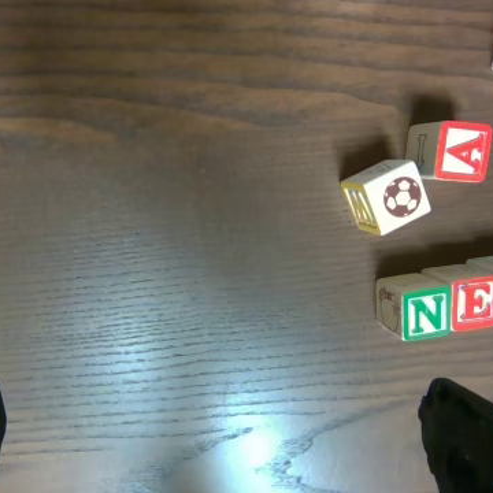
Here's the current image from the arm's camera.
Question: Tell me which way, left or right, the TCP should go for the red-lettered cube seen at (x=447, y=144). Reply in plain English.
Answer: From what I can see, right.

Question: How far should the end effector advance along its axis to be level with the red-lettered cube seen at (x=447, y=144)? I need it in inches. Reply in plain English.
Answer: About 6.3in, forward only.

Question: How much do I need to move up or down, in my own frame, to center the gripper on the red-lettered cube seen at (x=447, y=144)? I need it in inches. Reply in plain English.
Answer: Offset is 0.8in up.

